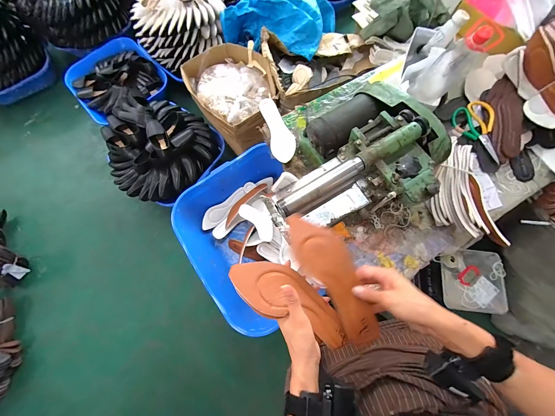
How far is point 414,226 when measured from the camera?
66.2 centimetres

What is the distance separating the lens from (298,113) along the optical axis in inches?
31.50

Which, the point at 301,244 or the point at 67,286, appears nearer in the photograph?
the point at 301,244

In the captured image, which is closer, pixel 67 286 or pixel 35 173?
pixel 67 286

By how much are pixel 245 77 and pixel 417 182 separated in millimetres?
1045

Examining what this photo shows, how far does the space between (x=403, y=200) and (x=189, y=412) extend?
1.424 metres

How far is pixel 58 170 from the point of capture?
155.5 centimetres

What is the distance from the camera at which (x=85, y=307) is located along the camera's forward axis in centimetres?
135.5

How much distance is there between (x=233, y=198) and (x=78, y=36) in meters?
1.509

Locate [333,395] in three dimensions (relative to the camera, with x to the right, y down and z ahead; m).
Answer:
(0.077, 0.257, 0.329)

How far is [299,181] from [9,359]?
5.723ft

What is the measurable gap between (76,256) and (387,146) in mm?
1702

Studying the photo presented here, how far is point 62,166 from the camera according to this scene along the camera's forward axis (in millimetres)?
1561

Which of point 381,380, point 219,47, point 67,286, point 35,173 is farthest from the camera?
point 35,173

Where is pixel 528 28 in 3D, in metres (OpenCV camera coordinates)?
(0.722, -0.517, 0.693)

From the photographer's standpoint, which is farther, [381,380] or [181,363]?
[181,363]

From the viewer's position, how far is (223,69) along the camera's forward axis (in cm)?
122.4

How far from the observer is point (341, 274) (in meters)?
0.390

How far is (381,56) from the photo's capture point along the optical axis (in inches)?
46.38

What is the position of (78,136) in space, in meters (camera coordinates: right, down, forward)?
(-1.294, -0.468, 1.569)

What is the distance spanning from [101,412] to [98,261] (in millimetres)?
748

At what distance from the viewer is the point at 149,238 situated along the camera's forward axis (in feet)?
4.582

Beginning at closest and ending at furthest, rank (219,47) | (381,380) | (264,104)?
(381,380) → (264,104) → (219,47)
